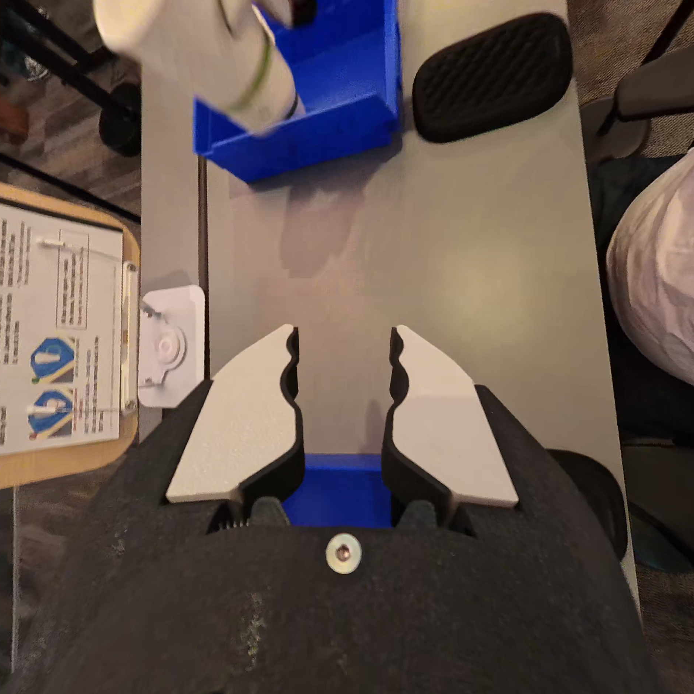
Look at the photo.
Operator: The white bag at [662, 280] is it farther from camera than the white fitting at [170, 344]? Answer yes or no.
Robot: No
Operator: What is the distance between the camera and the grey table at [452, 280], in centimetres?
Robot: The depth is 39.6 cm.
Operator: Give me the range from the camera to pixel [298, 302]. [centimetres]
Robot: Somewhere near 47.6 cm.
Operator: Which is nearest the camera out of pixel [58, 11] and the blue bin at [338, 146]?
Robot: The blue bin at [338, 146], I think.
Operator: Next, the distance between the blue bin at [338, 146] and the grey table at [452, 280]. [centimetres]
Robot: It's about 25.9 cm.
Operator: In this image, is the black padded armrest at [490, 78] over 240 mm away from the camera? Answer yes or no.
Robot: Yes
